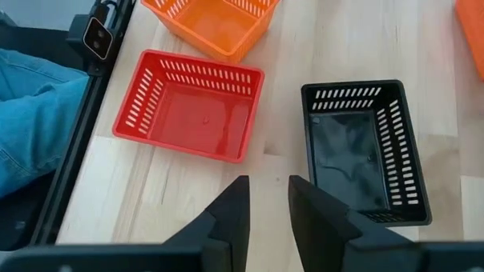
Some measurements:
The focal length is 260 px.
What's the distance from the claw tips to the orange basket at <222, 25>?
The distance separating the orange basket at <222, 25> from the fingertips is 13.7 inches.
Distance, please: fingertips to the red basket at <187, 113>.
The red basket at <187, 113> sits 10.5 inches from the gripper's fingertips.
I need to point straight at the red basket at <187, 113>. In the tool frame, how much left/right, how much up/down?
In the end effector's frame, pointing the fingers straight at the red basket at <187, 113> calls for a shift of 3.7 inches left and 1.1 inches down.
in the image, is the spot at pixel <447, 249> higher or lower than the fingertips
The spot at pixel <447, 249> is lower in the image.
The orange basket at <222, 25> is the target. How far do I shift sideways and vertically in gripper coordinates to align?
Aligning the claw with the orange basket at <222, 25> in the gripper frame takes 2.0 inches left and 3.5 inches up.
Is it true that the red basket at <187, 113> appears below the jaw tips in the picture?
No.
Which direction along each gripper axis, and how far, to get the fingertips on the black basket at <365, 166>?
The fingertips will meet the black basket at <365, 166> after a gripper-frame move of 5.3 inches right, 3.2 inches down and 7.6 inches forward.
